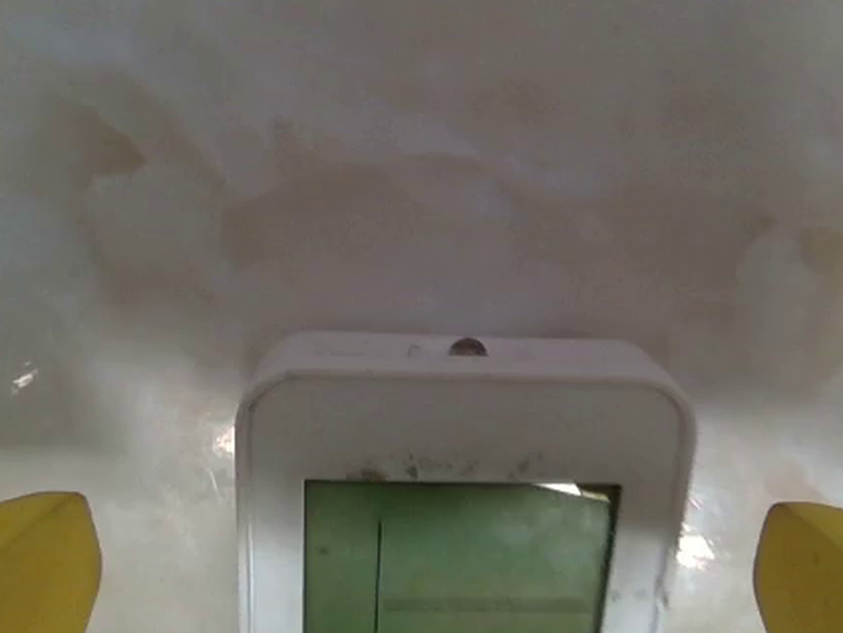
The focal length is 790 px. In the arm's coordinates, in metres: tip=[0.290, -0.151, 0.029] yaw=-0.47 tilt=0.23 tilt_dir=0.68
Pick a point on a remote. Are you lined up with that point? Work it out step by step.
Remote: pixel (464, 424)
Going straight down, the gripper lands at: (426, 532)
Error right in the image ~ 0.004 m
Error up in the image ~ 0.013 m
Image right, in the arm's axes = (cos(yaw), sin(yaw)) = (cos(-0.47), sin(-0.47)) = (0.892, -0.453)
Image up, in the arm's axes = (-sin(yaw), cos(yaw)) = (0.453, 0.892)
Move = error right * image right + error up * image up = 0.004 * (0.892, -0.453) + 0.013 * (0.453, 0.892) = (0.009, 0.010) m
Goal = tip + move = (0.290, -0.151) + (0.009, 0.010) = (0.299, -0.141) m
Distance to move = sqrt(0.009**2 + 0.010**2) = 0.013 m
Lined up (within 0.02 m)? 0.013 < 0.02, so yes
